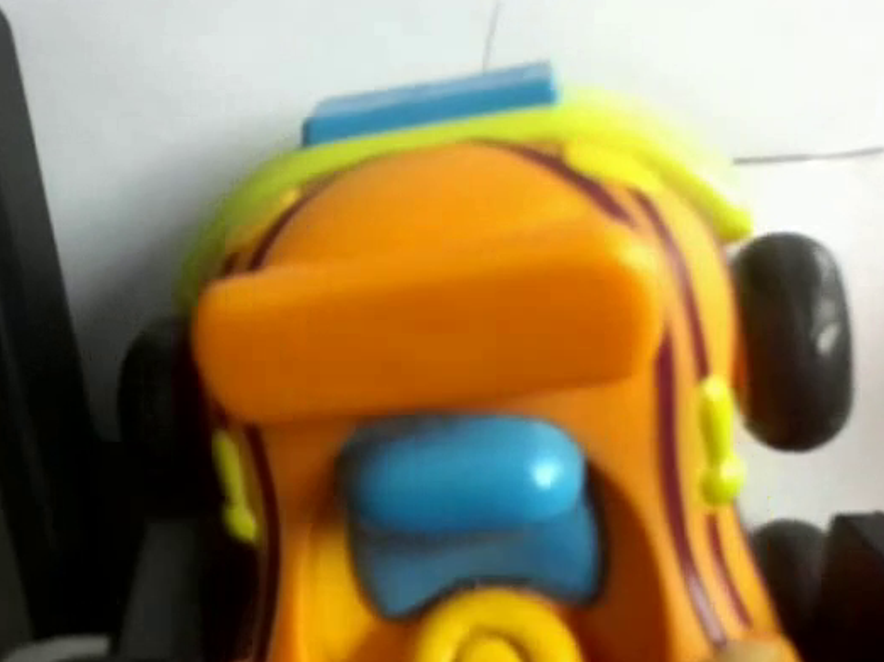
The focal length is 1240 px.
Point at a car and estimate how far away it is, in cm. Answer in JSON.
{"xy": [463, 361], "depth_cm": 12.9}
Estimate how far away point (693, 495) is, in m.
0.135
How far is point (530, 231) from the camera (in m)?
0.126
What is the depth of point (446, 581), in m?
0.140
